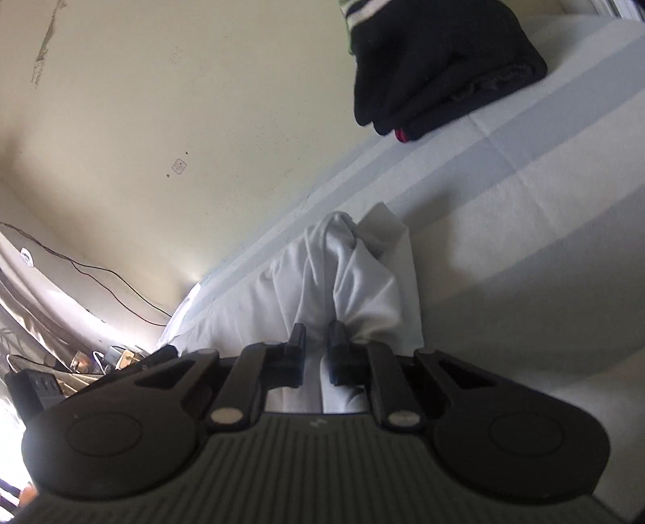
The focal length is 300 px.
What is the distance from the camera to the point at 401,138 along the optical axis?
0.273 meters

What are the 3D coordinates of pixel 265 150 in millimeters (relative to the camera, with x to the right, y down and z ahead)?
(-85, -184, 476)

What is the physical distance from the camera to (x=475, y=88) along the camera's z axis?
196 millimetres

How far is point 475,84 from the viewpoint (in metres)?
0.192

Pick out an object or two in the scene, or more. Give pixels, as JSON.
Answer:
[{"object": "thin cable", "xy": [112, 271]}]

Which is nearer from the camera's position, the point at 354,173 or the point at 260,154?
the point at 354,173

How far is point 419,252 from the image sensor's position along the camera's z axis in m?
0.173

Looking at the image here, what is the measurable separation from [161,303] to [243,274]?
1.819ft

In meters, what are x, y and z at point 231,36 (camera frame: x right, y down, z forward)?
(-0.125, -0.333, 0.343)

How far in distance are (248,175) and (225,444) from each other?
512 mm

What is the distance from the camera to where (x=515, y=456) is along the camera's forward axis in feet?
0.125

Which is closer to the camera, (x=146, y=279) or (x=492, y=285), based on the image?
(x=492, y=285)

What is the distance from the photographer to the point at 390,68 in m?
0.237

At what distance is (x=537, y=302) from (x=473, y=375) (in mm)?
54

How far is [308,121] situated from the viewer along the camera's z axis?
1.409ft

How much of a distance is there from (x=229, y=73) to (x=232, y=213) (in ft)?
0.906

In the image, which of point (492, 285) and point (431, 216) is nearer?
point (492, 285)

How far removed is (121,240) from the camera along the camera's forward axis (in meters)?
0.684
